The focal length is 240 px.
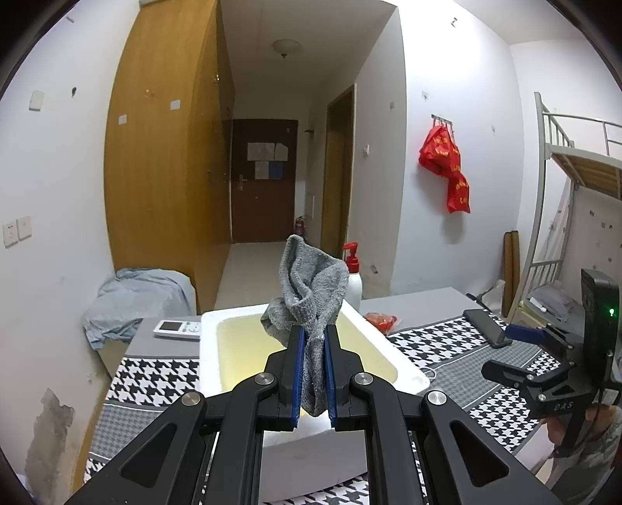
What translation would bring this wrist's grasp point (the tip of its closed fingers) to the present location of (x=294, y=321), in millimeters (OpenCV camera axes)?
(-10, -6, 3)

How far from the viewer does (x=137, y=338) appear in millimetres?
411

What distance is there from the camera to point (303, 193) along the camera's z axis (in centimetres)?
382.3

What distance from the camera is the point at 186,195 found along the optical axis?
1.16m

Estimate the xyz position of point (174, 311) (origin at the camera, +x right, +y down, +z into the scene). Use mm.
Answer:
(-722, 216, 1090)

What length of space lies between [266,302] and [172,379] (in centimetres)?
181.5

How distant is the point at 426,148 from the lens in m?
1.20

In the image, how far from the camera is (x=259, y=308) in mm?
273

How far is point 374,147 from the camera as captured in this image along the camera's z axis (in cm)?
161.6

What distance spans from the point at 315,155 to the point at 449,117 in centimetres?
216.6

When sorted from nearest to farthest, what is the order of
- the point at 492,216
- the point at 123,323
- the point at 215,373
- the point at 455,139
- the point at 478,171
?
the point at 215,373
the point at 123,323
the point at 455,139
the point at 478,171
the point at 492,216

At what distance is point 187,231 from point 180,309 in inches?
17.50

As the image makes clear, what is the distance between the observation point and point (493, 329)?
0.47m

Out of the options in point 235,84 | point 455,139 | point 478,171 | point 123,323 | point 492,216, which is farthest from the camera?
point 235,84

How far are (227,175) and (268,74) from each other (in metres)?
1.63

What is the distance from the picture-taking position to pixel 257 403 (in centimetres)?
7.0

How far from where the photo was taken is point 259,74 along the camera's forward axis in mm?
2413

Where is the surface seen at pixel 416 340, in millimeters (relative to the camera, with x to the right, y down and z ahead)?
(224, 151, 468)

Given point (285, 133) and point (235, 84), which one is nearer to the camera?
point (235, 84)

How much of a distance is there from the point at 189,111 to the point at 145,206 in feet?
1.98

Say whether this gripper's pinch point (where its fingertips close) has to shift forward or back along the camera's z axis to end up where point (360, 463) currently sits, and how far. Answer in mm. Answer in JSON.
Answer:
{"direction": "forward", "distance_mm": 50}

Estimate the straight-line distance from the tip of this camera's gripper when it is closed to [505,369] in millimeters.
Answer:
167

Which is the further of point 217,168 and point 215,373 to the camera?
point 217,168

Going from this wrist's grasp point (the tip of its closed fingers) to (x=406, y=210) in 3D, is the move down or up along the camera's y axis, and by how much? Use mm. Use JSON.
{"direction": "up", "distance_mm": 414}

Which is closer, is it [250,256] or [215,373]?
[215,373]

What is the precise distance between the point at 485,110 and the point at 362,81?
3.670 feet

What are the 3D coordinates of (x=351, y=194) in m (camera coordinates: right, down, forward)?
(0.356, -0.700, 2.109)
